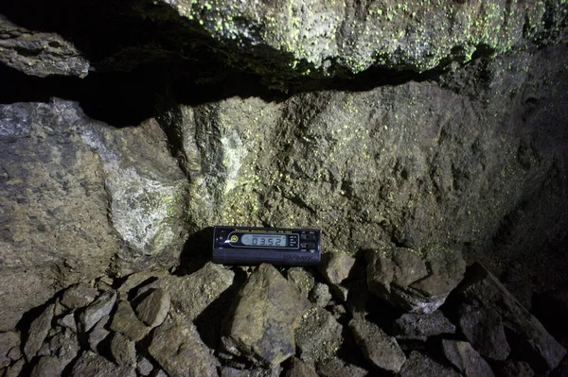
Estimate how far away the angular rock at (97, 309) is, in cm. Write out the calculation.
Opposite edges: (79, 326), (117, 294)
Actual size: about 5.6 cm
Size in pixels = sqrt((117 - 79)^2 + (326 - 294)^2) = 50 px
Focal length: about 340 px
Depth = focal length * actual size / size in pixels = 340 * 5.6 / 50 = 38.1 cm
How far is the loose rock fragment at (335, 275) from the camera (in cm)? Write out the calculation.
Opposite edges: (347, 253), (337, 296)
Actual size: about 5.2 cm
Size in pixels = sqrt((347 - 337)^2 + (296 - 253)^2) = 44 px
Depth = focal length * actual size / size in pixels = 340 * 5.2 / 44 = 40.2 cm
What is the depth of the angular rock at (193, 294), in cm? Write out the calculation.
Opposite edges: (142, 292), (222, 265)
Actual size: about 9.6 cm
Size in pixels = sqrt((222 - 142)^2 + (292 - 265)^2) = 84 px
Depth = focal length * actual size / size in pixels = 340 * 9.6 / 84 = 38.9 cm
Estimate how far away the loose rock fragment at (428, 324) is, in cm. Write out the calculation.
Opposite edges: (392, 331), (455, 325)
Actual size: about 6.7 cm
Size in pixels = sqrt((455 - 392)^2 + (331 - 325)^2) = 63 px
Depth = focal length * actual size / size in pixels = 340 * 6.7 / 63 = 36.2 cm
